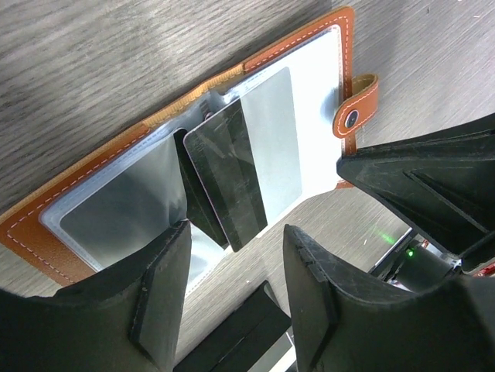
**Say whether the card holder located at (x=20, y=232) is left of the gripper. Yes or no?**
yes

